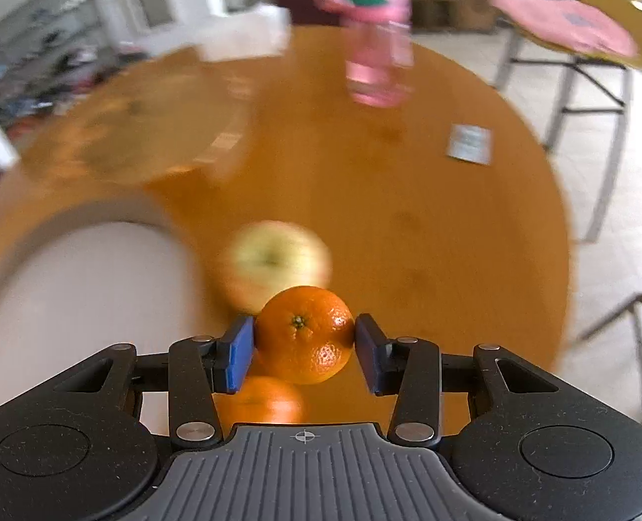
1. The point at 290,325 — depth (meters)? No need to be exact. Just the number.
0.13
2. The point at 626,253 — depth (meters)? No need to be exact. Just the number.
1.04
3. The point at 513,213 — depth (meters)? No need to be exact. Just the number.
0.29
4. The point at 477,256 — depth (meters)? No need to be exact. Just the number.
0.27
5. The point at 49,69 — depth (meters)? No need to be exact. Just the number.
2.31
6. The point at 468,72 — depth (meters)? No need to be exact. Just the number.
0.40
